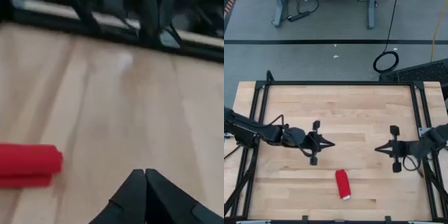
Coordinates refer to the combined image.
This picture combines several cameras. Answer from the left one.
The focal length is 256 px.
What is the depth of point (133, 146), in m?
0.391
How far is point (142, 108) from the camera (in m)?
0.462
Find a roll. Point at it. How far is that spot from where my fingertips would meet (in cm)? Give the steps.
Where the fingertips would meet: pixel (145, 179), depth ~ 10.9 cm
Roll: pixel (3, 164), depth ~ 28.5 cm
Forward = object depth - fingertip depth = 28.5 - 10.9 = 17.6 cm
Right of the fingertips ~ -14.1 cm
Down from the fingertips ~ 1.3 cm
Straight-line distance = sqrt(forward**2 + right**2 + down**2) = sqrt(17.6**2 + (-14.1)**2 + 1.3**2) = 22.6 cm
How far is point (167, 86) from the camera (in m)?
0.532
